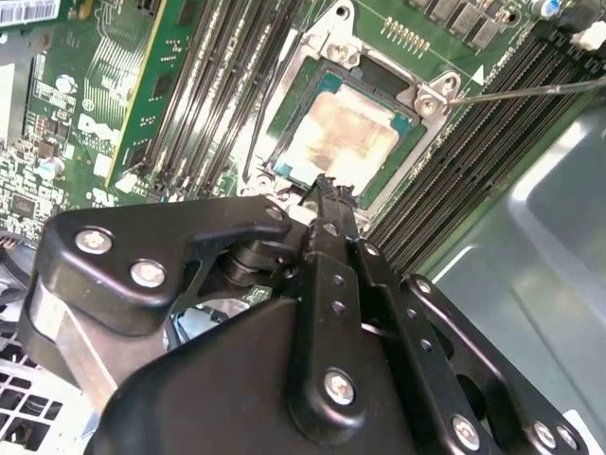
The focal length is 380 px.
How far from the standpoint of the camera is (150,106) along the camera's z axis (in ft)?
0.491

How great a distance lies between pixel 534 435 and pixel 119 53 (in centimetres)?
19.0

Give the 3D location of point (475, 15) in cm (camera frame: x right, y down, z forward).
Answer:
(6.9, -8.3, 14.8)

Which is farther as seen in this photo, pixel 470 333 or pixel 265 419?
pixel 470 333

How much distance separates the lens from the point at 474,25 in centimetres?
15.0

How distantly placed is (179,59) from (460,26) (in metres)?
0.114

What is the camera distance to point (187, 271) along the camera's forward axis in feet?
0.312

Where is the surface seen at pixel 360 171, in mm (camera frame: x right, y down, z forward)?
(28, -26, 180)

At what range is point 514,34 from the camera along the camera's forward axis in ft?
0.504

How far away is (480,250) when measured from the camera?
19.8cm

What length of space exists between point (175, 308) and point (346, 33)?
125mm

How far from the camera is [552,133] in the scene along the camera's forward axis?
0.580ft

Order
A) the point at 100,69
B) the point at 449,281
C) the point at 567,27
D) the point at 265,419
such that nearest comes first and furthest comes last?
1. the point at 265,419
2. the point at 567,27
3. the point at 100,69
4. the point at 449,281

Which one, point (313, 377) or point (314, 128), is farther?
point (314, 128)

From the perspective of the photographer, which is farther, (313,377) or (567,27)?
(567,27)

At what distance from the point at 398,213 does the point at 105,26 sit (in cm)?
15.9

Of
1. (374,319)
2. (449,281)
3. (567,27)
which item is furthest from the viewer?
(449,281)

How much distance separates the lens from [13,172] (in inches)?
7.47

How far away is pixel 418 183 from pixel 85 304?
16.0cm

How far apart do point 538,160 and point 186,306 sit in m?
0.180

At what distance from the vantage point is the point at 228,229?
0.096m

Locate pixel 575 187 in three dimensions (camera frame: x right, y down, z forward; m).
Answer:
(0.122, -0.017, 0.165)

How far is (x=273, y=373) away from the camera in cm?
6.6
